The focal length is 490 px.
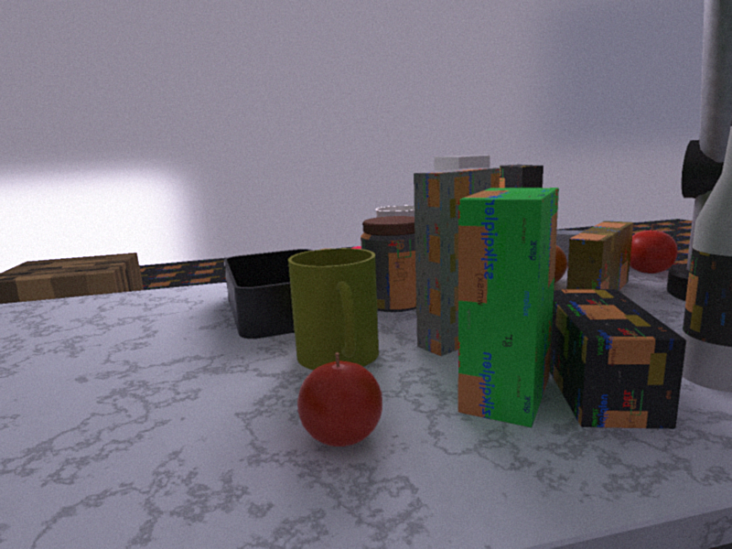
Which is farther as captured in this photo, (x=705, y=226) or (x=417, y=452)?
(x=705, y=226)

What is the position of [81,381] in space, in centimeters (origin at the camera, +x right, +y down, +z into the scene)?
(-28.2, 10.6, 48.4)

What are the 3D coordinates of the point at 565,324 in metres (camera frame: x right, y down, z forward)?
(0.164, 0.041, 0.402)

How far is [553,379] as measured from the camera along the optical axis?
17.42 inches

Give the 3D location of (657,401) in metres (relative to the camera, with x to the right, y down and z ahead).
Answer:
(0.211, 0.092, 0.354)

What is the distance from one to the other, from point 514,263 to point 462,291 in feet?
0.15

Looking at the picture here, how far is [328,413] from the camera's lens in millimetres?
330

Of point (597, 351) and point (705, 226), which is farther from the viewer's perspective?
point (705, 226)

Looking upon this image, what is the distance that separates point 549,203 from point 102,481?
0.37 m

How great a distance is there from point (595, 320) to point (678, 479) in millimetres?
121

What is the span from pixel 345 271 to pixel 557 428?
220 millimetres

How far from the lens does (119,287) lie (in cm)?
244.1

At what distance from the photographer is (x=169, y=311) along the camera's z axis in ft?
2.27

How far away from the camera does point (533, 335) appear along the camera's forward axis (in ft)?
1.15

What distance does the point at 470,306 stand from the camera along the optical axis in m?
0.37

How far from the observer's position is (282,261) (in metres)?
0.77

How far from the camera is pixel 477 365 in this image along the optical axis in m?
0.38

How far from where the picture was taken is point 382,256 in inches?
24.54

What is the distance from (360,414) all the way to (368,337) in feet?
0.51

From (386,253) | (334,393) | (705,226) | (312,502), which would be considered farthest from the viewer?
(386,253)

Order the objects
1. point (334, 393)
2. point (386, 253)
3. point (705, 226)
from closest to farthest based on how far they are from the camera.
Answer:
point (334, 393), point (705, 226), point (386, 253)

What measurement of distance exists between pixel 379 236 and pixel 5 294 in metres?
2.38
